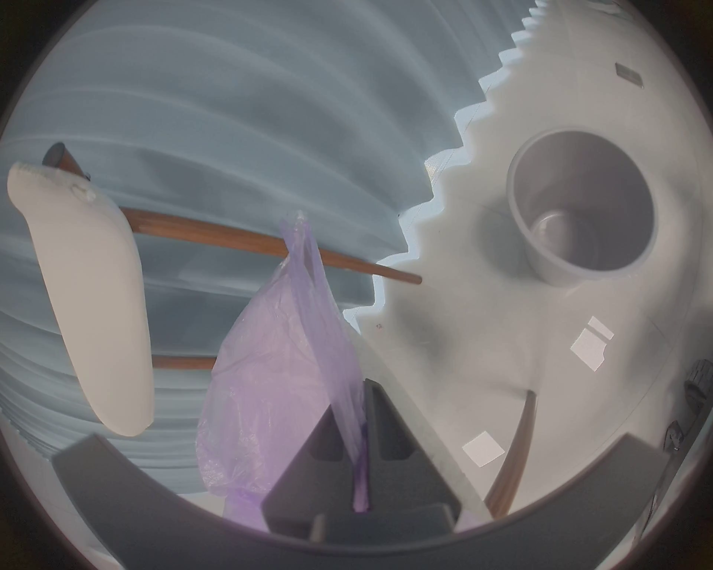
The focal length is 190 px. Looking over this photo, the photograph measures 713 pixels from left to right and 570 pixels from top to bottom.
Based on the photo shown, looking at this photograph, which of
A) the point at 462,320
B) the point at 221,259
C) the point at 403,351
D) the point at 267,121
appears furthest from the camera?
the point at 403,351

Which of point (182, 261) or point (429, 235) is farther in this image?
point (429, 235)

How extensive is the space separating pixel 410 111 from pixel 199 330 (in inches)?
29.68

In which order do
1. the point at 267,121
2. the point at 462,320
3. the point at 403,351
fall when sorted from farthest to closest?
the point at 403,351 → the point at 462,320 → the point at 267,121

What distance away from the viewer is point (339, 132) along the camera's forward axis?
0.309m

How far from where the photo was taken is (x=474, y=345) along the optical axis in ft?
1.371

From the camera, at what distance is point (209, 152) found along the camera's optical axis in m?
0.213

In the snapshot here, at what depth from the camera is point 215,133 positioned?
0.217m

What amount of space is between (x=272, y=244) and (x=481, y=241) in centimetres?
48.2

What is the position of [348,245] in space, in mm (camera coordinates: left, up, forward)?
(19, 111, 520)

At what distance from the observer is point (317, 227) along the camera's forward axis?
420mm

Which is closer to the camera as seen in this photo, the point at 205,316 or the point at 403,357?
the point at 205,316

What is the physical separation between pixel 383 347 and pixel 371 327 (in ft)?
0.280

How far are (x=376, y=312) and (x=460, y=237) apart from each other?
359 millimetres

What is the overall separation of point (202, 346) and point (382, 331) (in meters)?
0.522

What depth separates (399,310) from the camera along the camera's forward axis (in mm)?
599

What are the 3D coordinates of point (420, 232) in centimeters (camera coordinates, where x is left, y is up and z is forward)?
(-20.4, 16.7, 57.2)

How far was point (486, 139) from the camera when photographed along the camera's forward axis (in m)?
0.427

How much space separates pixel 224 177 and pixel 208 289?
242 mm

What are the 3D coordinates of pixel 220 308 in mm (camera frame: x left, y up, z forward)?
(340, -58, 422)

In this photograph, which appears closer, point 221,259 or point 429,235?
point 221,259

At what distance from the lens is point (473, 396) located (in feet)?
1.281

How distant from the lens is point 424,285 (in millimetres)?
546
